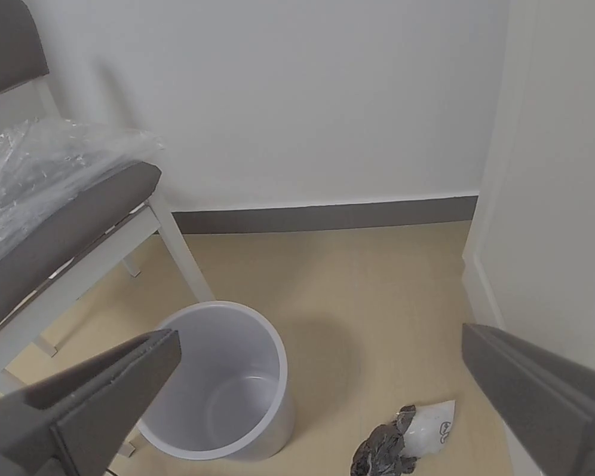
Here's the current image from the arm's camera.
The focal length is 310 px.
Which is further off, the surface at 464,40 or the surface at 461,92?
the surface at 461,92
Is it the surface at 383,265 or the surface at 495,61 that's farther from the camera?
the surface at 383,265
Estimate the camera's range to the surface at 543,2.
222 mm
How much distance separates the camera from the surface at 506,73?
349 mm
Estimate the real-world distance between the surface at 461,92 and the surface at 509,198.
312 mm
